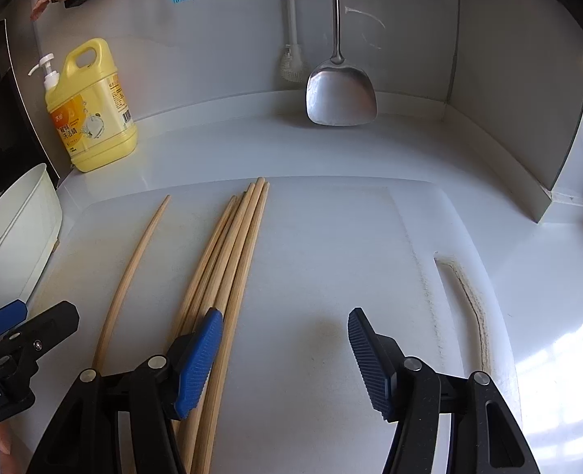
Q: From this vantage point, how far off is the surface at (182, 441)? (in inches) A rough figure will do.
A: 3
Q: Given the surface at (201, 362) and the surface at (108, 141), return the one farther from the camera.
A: surface at (108, 141)
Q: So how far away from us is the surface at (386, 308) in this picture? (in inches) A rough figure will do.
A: 5
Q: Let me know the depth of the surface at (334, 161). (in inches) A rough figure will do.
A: 10
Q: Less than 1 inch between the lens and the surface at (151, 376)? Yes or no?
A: No.
